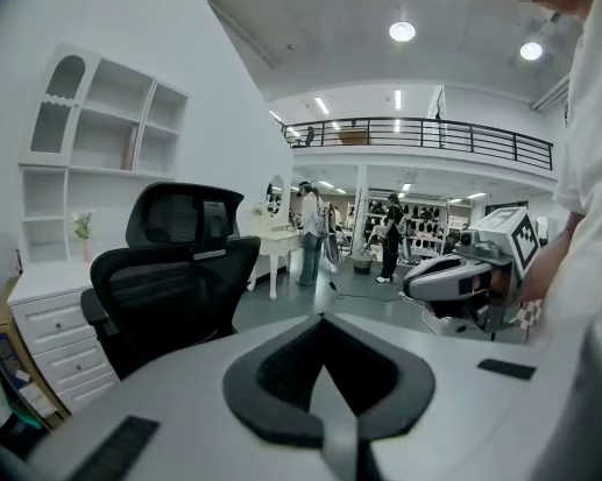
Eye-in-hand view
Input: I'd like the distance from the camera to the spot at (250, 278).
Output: 2.3 meters.
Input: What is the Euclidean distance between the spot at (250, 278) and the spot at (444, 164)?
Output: 4.6 meters.
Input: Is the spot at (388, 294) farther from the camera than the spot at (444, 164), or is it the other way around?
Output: The spot at (444, 164).
